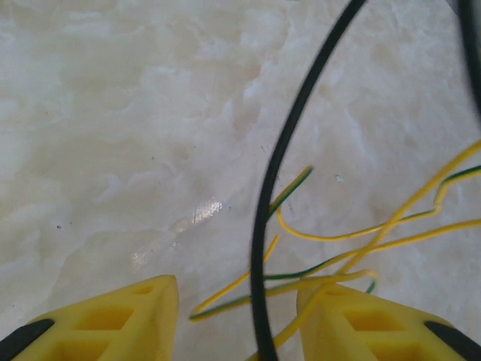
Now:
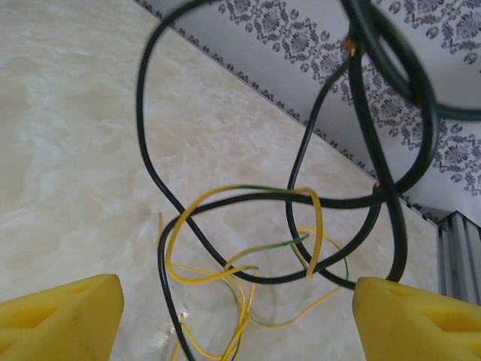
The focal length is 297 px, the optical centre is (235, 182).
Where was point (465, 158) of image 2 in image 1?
out of view
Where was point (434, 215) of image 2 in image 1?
out of view
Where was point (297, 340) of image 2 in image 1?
[414, 286]
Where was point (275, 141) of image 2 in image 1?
[421, 24]
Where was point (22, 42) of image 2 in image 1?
out of view
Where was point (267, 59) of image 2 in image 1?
out of view
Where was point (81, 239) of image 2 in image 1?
[168, 81]
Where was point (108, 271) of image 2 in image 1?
[200, 136]
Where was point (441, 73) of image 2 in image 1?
out of view
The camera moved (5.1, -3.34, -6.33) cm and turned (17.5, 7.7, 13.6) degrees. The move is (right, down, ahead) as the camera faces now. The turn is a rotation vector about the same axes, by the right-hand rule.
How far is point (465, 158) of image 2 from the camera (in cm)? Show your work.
Match in image 1: out of view, so can't triangulate
Estimated depth ≈ 44.0 cm
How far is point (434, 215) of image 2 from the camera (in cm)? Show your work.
Match in image 1: out of view, so can't triangulate
Estimated depth ≈ 50.2 cm
